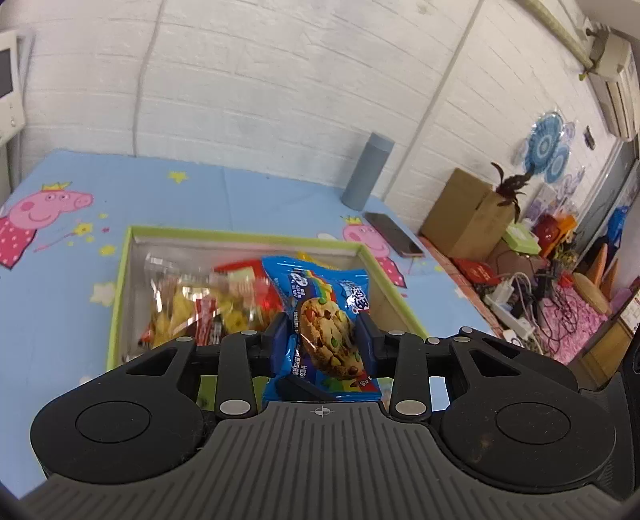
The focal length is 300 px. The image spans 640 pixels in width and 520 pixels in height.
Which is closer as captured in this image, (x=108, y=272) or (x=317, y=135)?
(x=108, y=272)

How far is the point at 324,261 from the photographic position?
0.378 meters

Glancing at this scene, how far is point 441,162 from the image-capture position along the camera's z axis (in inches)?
33.00

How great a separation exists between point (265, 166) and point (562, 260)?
158.9 cm

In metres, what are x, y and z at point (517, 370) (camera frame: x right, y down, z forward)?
(0.055, 0.035, 0.069)

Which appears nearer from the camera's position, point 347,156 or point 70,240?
point 70,240

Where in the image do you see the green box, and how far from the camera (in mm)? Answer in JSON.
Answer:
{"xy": [119, 288], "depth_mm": 189}

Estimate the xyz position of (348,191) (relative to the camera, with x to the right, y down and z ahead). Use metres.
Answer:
(0.053, -0.141, 0.701)

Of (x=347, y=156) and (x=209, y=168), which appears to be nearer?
(x=209, y=168)

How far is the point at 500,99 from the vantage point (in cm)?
74.9

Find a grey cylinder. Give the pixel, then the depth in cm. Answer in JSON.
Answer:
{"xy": [369, 176], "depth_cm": 66.6}

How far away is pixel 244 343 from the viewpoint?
0.093 m

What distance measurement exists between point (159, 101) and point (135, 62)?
4.06 inches

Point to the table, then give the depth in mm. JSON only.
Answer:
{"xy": [256, 199], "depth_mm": 561}

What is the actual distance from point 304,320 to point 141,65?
0.583m

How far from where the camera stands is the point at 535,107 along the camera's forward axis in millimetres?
813

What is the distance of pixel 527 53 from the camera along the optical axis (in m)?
0.649

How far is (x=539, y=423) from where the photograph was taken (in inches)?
1.81

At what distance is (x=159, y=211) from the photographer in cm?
41.9

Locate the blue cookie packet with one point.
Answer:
[320, 312]

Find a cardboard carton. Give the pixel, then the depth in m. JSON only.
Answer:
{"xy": [464, 216], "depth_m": 0.847}

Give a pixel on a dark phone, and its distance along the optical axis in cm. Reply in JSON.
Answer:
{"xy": [392, 239], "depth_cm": 64.6}

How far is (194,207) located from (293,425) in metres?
0.473
